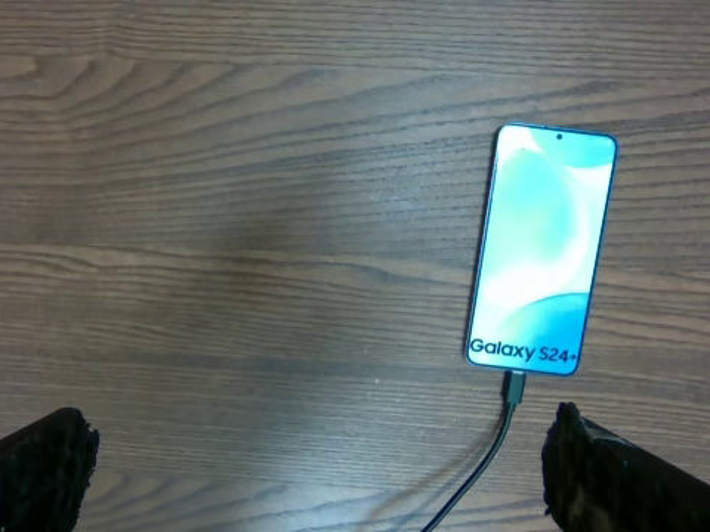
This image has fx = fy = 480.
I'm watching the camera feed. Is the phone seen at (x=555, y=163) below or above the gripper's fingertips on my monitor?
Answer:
above
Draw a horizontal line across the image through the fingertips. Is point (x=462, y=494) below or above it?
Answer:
below
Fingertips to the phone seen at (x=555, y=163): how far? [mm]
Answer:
roughly 272mm
